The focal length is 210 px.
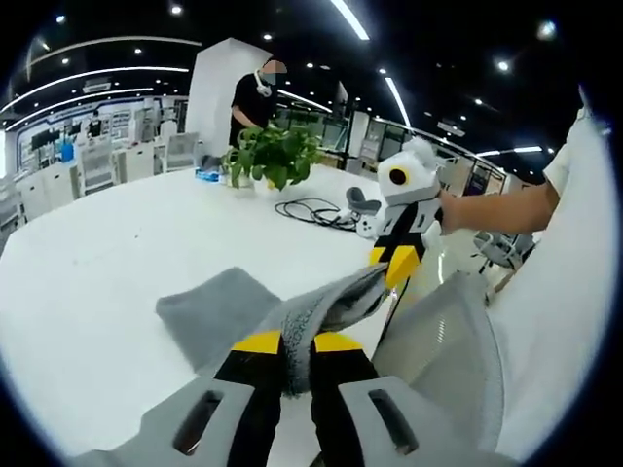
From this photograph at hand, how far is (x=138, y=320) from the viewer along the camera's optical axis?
23.7 cm

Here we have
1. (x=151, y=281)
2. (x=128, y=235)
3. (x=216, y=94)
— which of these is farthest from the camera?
(x=216, y=94)

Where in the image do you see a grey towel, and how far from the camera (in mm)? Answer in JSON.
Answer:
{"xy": [234, 309], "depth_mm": 323}

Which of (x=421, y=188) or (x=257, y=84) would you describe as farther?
(x=257, y=84)

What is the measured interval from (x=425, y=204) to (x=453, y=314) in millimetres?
180

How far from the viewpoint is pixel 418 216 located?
0.231 metres

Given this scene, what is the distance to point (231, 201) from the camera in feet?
2.370

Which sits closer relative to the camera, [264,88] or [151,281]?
[151,281]

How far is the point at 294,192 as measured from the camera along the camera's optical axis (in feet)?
3.132

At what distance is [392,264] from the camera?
0.641 ft

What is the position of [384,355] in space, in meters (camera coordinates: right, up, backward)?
(0.131, -0.196, -0.284)

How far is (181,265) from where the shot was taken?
383 mm

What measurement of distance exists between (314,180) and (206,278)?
3.320ft

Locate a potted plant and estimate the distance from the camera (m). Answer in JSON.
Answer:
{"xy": [273, 156], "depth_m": 0.705}

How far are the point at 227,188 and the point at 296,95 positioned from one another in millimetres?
5392

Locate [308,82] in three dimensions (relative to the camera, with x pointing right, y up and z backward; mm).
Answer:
(71, 3978, -4195)

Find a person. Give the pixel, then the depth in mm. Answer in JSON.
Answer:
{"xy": [255, 92], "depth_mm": 1422}

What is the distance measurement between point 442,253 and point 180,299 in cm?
325.9

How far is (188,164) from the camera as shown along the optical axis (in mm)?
2449

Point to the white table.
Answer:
(107, 253)

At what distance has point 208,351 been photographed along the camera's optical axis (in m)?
0.240
